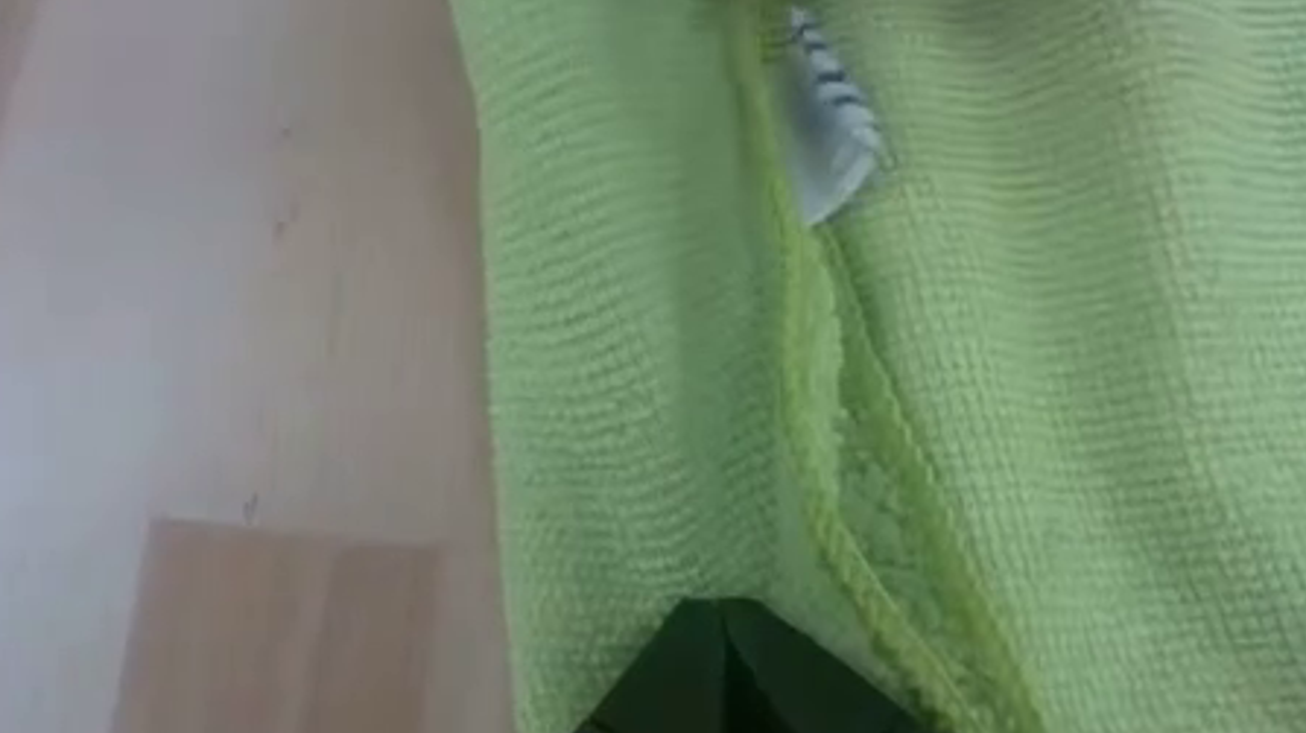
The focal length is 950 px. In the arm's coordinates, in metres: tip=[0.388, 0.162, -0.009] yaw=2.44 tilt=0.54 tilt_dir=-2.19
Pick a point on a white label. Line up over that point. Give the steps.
White label: at (825, 118)
Where the gripper would land: (713, 636)
Gap right in the picture ≈ 0.014 m
Gap up in the picture ≈ 0.060 m
Picture right, in the arm's axes = (cos(yaw), sin(yaw)) = (cos(2.44), sin(2.44)) = (-0.764, 0.645)
Picture up, in the arm's axes = (-sin(yaw), cos(yaw)) = (-0.645, -0.764)
Move = gap right · picture right + gap up · picture up = 0.014 · (-0.764, 0.645) + 0.060 · (-0.645, -0.764) = (-0.049, -0.037) m
Target = tip + move = (0.388, 0.162) + (-0.049, -0.037) = (0.339, 0.125) m
Length of the move = √((-0.049)² + (-0.037)²) = 0.061 m
Lined up before moving (within 0.02 m)? 0.061 ≥ 0.02, so no
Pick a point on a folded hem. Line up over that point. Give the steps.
Folded hem: at (866, 600)
Where the gripper would land: (713, 636)
Gap right in the picture ≈ 0.017 m
Gap up in the picture ≈ 0.004 m
Picture right, in the arm's axes = (cos(yaw), sin(yaw)) = (cos(2.44), sin(2.44)) = (-0.764, 0.645)
Picture up, in the arm's axes = (-sin(yaw), cos(yaw)) = (-0.645, -0.764)
Move = gap right · picture right + gap up · picture up = 0.017 · (-0.764, 0.645) + 0.004 · (-0.645, -0.764) = (-0.016, 0.008) m
Target = tip + move = (0.388, 0.162) + (-0.016, 0.008) = (0.372, 0.170) m
Length of the move = √((-0.016)² + 0.008²) = 0.018 m
Lined up before moving (within 0.02 m)? 0.018 < 0.02, so yes
